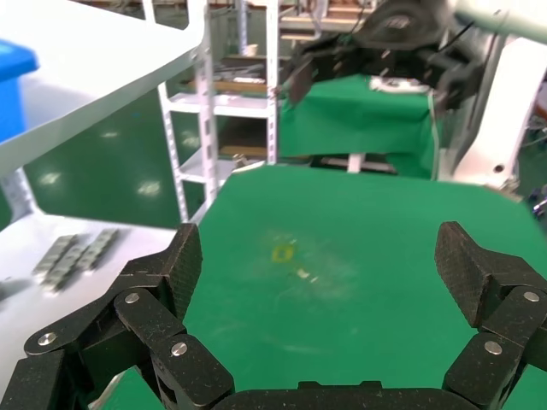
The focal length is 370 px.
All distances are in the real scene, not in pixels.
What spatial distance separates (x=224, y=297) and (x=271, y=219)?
198 millimetres

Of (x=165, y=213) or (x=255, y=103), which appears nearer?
(x=255, y=103)

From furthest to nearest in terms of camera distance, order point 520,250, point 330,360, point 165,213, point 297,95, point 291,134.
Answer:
1. point 165,213
2. point 291,134
3. point 520,250
4. point 330,360
5. point 297,95

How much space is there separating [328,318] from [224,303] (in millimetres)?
143

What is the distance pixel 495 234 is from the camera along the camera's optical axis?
0.639 m

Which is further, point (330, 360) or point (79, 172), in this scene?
point (79, 172)

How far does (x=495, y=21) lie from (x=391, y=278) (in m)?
0.404

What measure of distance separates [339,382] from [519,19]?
546 mm

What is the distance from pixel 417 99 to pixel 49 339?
1.385m

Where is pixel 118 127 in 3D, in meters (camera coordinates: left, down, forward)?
(1.289, -0.645, 3.164)

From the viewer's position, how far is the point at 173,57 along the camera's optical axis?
1.701ft

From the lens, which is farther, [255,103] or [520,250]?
[255,103]

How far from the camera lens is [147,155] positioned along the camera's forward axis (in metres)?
2.734

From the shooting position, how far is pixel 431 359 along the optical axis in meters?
0.436

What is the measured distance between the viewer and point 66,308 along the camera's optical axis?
65.5 cm

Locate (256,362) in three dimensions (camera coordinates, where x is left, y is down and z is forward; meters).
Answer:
(0.019, 0.186, 0.437)

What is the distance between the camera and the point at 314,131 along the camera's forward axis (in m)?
1.427

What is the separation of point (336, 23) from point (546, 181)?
1882 millimetres

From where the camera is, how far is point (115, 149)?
2.821 meters

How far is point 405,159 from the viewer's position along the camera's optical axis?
145.8 centimetres

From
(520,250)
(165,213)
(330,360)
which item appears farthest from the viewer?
(165,213)

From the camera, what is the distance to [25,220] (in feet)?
2.880

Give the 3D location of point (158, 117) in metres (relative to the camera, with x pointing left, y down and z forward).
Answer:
(1.010, -0.773, 3.336)
